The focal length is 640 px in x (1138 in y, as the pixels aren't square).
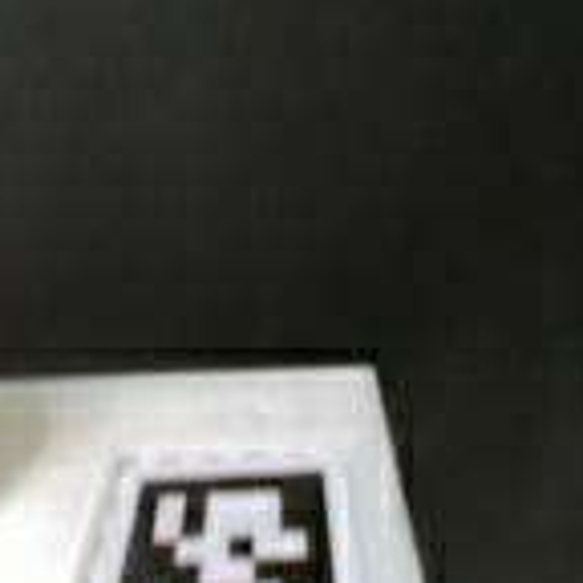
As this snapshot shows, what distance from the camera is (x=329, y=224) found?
0.101 metres

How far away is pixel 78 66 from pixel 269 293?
35 millimetres

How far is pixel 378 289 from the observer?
10.2 cm

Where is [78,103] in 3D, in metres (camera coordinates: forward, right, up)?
(0.098, -0.032, 0.016)

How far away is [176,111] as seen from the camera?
9.8cm

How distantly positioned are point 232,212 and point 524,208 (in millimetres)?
46

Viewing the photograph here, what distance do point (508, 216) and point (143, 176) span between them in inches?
2.26

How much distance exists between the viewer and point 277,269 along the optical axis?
0.333ft

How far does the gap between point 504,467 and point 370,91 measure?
1.64 inches

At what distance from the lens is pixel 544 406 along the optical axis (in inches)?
4.14

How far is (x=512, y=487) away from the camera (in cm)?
10.7

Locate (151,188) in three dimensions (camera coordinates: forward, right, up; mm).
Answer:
(100, -22, 9)

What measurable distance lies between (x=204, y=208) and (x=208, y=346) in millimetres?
13

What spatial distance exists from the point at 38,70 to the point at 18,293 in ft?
0.065

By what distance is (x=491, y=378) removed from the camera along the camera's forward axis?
0.343 feet

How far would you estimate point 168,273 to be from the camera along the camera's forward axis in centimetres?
10.1

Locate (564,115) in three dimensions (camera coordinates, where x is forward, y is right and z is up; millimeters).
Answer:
(100, 42, 15)

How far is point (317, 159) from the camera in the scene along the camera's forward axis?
3.93 inches
